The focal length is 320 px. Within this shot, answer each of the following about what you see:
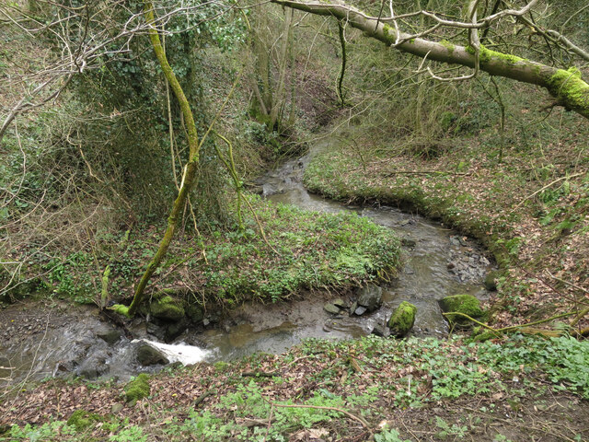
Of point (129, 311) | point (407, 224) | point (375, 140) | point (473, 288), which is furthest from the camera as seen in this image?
point (375, 140)

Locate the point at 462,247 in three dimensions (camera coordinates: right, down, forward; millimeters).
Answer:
(4507, 704, 8719)

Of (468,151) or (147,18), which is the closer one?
(147,18)

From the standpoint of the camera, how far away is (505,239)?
7.88 meters

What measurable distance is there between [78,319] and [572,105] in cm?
858

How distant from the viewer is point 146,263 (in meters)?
6.85

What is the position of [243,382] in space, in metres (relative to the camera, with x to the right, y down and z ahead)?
(-0.73, 2.29, 4.61)

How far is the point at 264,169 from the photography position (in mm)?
14977

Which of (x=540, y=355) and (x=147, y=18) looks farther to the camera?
(x=147, y=18)

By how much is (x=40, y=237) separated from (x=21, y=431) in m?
3.99

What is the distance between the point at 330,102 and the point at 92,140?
1379 cm

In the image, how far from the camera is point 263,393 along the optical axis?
4070mm

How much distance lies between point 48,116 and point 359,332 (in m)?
7.20

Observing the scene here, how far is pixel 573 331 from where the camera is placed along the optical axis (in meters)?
4.05

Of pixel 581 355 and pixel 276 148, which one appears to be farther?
pixel 276 148

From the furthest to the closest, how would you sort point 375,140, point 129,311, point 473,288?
point 375,140
point 473,288
point 129,311

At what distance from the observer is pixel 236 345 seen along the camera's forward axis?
6.23 m

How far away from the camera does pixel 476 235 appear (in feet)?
29.1

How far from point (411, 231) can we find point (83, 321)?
8.53 m

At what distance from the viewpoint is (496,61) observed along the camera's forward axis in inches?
155

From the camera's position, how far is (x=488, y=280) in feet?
23.8

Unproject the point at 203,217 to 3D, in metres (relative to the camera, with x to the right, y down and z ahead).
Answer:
(-2.17, -0.08, 7.79)

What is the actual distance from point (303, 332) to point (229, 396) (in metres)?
2.82
